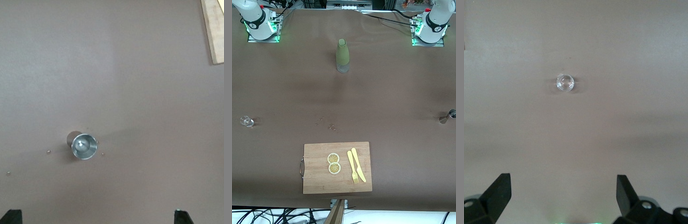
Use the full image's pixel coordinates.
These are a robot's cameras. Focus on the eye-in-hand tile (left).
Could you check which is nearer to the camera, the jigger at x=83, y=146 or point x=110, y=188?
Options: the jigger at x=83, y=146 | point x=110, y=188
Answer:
the jigger at x=83, y=146
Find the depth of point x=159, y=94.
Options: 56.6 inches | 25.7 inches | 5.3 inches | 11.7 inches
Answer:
25.7 inches
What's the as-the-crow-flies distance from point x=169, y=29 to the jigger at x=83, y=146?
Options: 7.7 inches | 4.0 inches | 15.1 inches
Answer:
15.1 inches
